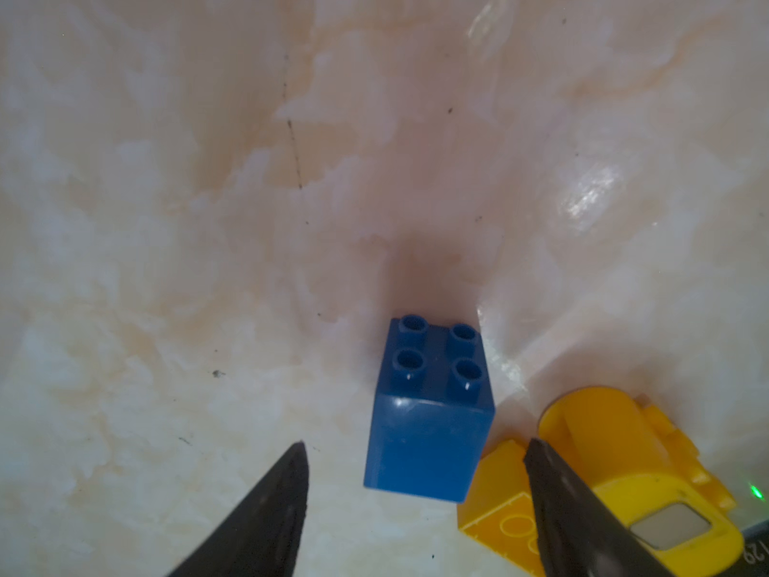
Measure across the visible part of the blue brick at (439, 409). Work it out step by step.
Real size ≈ 3.2 cm
Endpoints: (374, 398), (492, 418)
Size in pixels = sqrt((492 - 374)^2 + (418 - 398)^2) = 120 px
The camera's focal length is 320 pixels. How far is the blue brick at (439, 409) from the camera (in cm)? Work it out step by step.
Distance from the camera = focal length * real size / size in pixels = 320 * 3.2 / 120 = 8.5 cm
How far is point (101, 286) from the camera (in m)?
0.112
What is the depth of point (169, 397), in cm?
13.3
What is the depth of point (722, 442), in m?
0.127
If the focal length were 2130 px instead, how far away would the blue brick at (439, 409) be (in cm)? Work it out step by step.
Distance from the camera = focal length * real size / size in pixels = 2130 * 3.2 / 120 = 56.8 cm
